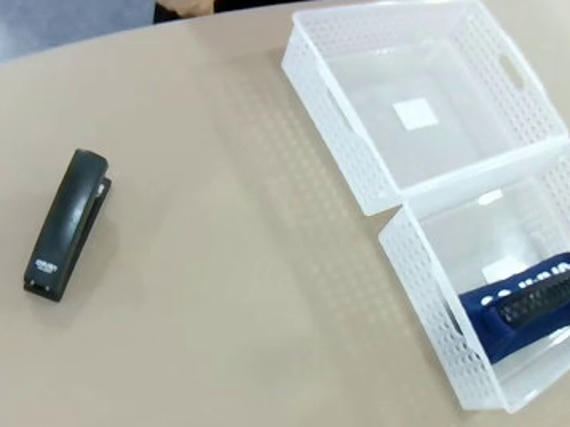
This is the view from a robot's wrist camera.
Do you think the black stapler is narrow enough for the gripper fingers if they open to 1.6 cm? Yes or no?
No.

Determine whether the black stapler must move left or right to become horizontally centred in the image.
Right.

